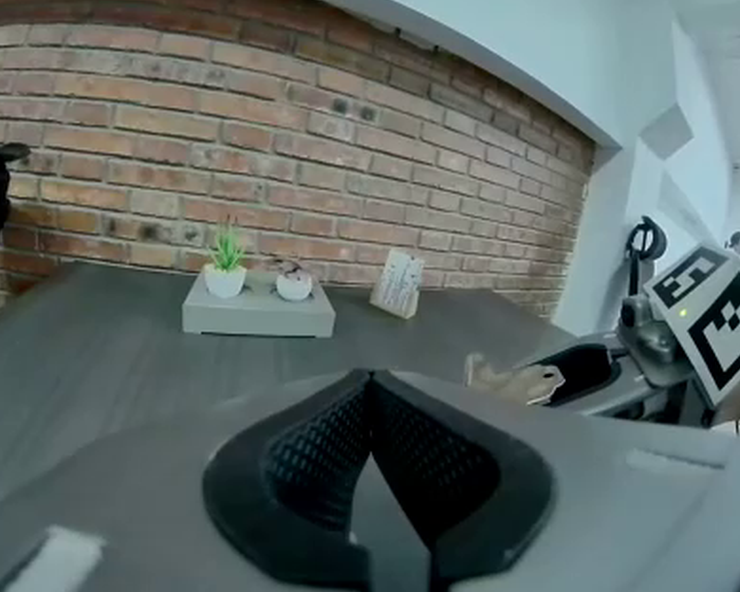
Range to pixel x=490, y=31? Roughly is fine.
Around 47 cm.
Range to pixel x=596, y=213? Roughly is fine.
Around 99 cm.
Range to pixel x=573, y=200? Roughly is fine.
Around 99 cm.
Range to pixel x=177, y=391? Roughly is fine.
Around 30 cm.
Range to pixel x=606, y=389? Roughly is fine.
Around 16 cm.
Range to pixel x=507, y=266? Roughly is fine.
Around 97 cm.
